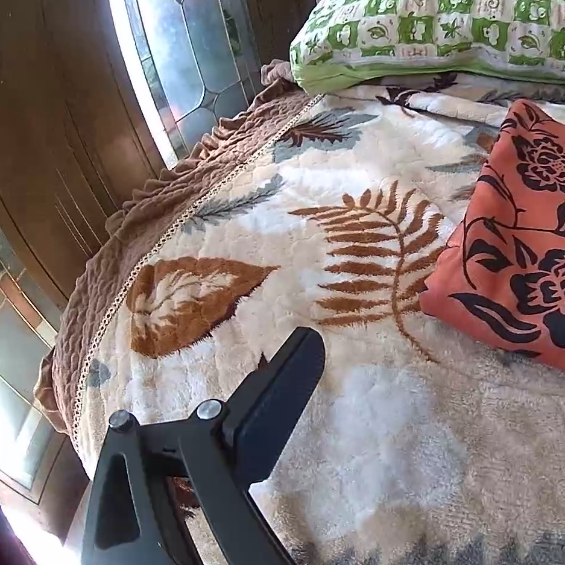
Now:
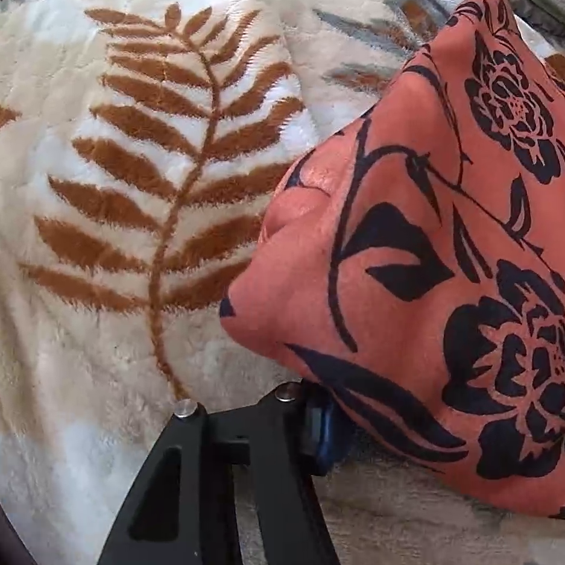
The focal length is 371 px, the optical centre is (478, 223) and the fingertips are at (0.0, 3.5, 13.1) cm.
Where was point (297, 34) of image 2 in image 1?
[424, 184]
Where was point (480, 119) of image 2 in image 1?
[530, 183]
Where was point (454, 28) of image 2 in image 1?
[499, 142]
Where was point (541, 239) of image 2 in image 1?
out of view
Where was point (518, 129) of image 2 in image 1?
[561, 177]
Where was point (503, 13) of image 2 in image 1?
[532, 113]
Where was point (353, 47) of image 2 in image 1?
[459, 178]
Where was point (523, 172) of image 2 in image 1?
out of view
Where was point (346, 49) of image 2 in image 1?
[455, 181]
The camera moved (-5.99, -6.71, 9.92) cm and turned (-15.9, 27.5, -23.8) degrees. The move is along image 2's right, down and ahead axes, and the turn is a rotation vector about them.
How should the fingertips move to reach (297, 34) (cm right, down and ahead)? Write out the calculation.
Match in image 1: (424, 184)
Lens distortion: too large to triangulate
Depth: about 15.1 cm
Right of the camera: about -9.0 cm
Down from the camera: about -9.4 cm
From the fingertips = (right, down, depth) - fingertips = (-9.0, -9.4, 15.1) - (0.0, 3.5, 13.1) = (-9.0, -12.9, 2.0) cm
Would the fingertips close on that exact spot? no
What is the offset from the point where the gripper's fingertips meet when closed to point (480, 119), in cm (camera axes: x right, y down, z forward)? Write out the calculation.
Match in image 1: (530, 183)
Lens distortion: small
With the camera's turn undone = (530, 183) rotated by (15.9, -27.5, 23.8) degrees = (385, 58)
Parallax in x = 385 - 480 = -95 px
Pixels from centre = 385 - 478 = -93 px
Depth = (focal length * move right - pixels from centre * move ahead) / parallax = (371 * (-5.99) - (-93) * 9.92) / (-95) = (-2222.29 - (-922.56)) / (-95) = -1299.73 / (-95) = 13.7 cm
Right of the camera: about 0.1 cm
Down from the camera: about -4.0 cm
From the fingertips = (right, down, depth) - fingertips = (0.1, -4.0, 13.7) - (0.0, 3.5, 13.1) = (0.1, -7.5, 0.6) cm
Would the fingertips close on that exact spot? no
